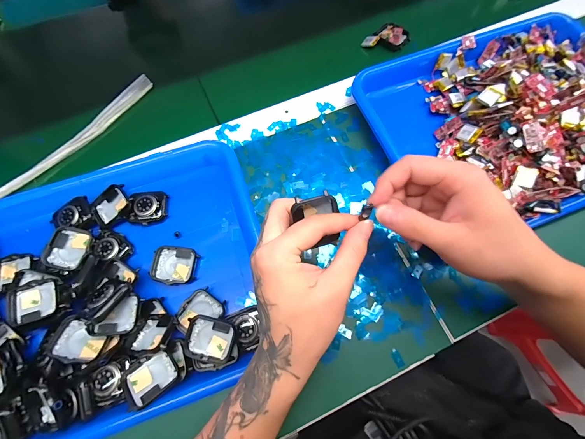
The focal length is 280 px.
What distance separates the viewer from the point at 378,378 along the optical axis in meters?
0.276

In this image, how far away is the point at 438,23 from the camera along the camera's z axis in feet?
3.960

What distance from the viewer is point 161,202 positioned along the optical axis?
1.049ft

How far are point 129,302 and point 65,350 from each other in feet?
0.204

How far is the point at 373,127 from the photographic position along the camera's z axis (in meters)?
0.334

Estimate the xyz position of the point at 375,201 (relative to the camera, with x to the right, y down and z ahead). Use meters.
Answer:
(0.063, -0.014, 0.217)

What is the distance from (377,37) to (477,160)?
0.770ft

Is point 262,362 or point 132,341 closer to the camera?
point 262,362

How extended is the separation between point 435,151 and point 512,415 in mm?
335

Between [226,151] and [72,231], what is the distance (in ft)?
0.595

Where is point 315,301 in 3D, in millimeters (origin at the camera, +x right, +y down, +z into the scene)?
(16, 55, 191)

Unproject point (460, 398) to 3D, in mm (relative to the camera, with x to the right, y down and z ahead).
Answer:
(211, 224, 357)

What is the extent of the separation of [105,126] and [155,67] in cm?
73.9

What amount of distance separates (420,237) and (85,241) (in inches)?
12.82

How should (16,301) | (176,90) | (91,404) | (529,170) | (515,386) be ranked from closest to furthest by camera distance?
(91,404) → (16,301) → (529,170) → (515,386) → (176,90)

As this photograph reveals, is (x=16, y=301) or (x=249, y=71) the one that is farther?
(x=249, y=71)

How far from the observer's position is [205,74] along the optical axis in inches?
40.06

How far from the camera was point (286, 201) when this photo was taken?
0.754ft

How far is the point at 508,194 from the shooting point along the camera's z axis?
298mm

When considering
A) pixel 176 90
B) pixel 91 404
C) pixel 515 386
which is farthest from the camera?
pixel 176 90

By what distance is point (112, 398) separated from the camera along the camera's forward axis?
0.249m

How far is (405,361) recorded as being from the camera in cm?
28.0

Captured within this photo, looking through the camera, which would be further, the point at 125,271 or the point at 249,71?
the point at 249,71
